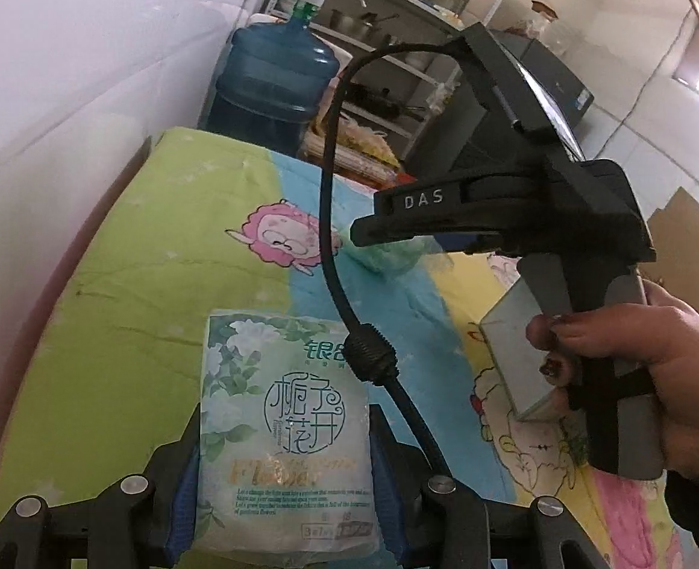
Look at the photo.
Prompt: What's the depth of the spot at pixel <134, 445> in this frame?
Response: about 11.2 cm

Prompt: For this image, is the camera closer to the spot at pixel <508, 496> or not, when compared with the spot at pixel <492, 155>? (yes/no)
Response: yes

Prompt: Which one is closer to the lens, the spot at pixel <203, 467> or the spot at pixel <122, 511>, in this image?
Response: the spot at pixel <122, 511>

Prompt: How much distance lies between the spot at pixel <134, 445> and the spot at pixel <492, 155>, point to point?
Response: about 215.4 cm

